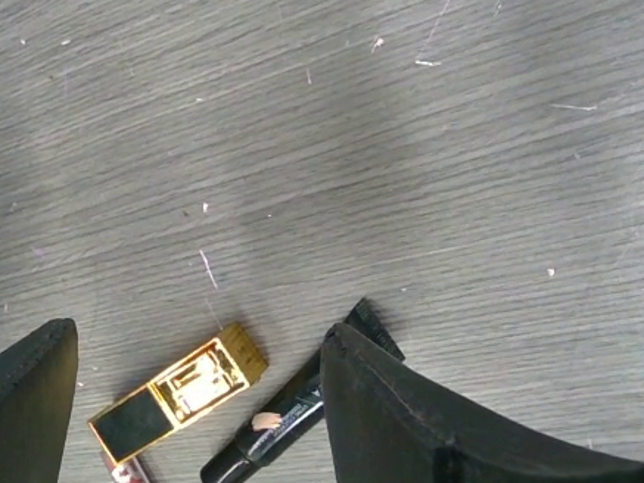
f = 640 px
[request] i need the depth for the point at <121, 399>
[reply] 245 millimeters
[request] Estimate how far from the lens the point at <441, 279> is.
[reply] 234 millimeters
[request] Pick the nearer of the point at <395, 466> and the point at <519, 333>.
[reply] The point at <395, 466>
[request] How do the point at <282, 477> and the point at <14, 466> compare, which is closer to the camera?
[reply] The point at <14, 466>
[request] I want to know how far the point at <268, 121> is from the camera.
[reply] 238 millimeters
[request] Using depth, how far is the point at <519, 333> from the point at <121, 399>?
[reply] 150 millimeters
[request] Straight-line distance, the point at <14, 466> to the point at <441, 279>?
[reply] 167 millimeters
